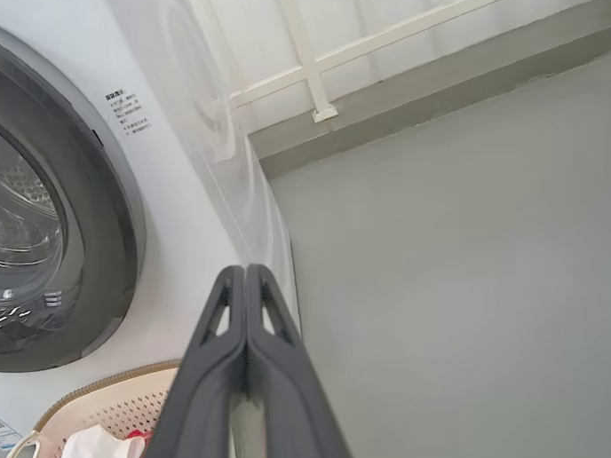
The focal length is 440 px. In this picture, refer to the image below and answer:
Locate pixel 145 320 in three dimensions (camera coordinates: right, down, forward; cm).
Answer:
(-22.9, 13.1, 58.9)

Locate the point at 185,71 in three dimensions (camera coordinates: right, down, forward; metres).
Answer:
(-0.168, -0.220, 0.593)

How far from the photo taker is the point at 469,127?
1.248 metres

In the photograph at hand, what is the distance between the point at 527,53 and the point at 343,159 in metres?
0.567

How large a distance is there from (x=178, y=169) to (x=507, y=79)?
3.765 ft

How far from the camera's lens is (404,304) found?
791 mm

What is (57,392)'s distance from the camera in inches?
25.89

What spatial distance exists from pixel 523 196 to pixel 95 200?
81.4 cm

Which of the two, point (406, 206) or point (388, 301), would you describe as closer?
point (388, 301)

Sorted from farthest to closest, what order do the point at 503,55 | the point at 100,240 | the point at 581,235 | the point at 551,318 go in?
the point at 503,55, the point at 581,235, the point at 551,318, the point at 100,240

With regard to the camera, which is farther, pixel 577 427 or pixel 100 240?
pixel 577 427

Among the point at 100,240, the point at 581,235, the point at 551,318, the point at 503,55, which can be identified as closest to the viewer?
the point at 100,240

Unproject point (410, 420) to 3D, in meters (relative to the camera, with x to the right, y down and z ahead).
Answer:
(0.139, 0.260, 0.611)

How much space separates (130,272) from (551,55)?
4.238ft

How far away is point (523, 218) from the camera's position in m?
0.881

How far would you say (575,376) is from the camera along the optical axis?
1.966ft

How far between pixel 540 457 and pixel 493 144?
2.579 feet

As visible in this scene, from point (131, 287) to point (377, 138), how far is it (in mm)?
1036

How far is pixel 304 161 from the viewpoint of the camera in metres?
1.392

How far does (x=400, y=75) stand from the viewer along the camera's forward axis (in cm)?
153.9

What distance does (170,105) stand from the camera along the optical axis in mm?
477

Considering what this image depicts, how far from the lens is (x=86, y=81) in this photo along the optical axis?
0.420 meters

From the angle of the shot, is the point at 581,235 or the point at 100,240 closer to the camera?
the point at 100,240
